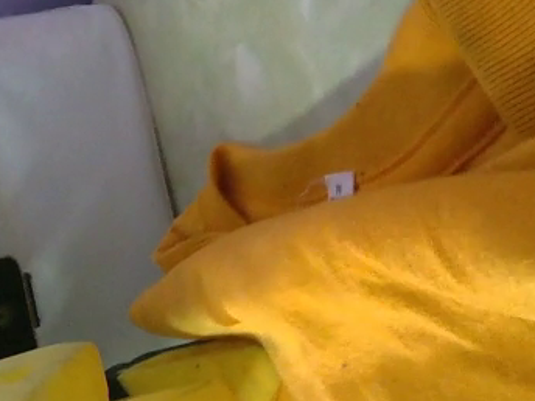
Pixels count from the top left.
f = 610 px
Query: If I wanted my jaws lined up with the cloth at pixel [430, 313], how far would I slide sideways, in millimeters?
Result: Right 16 millimeters
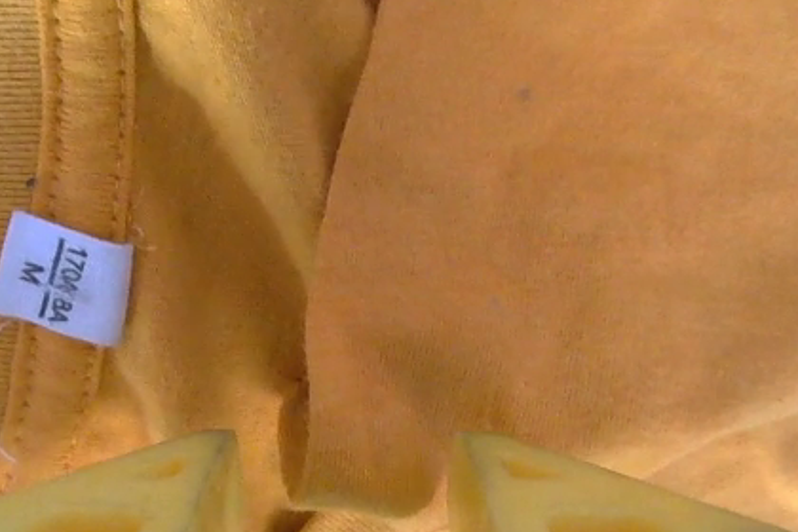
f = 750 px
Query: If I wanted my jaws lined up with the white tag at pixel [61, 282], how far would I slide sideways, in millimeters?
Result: Left 36 millimeters
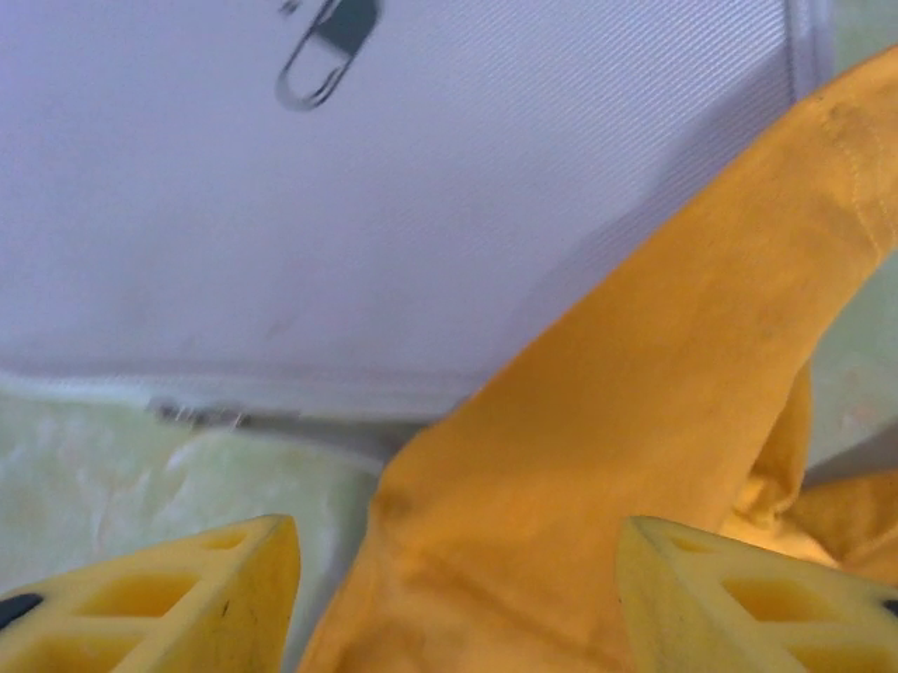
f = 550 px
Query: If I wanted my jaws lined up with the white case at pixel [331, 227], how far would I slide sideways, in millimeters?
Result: Left 34 millimeters
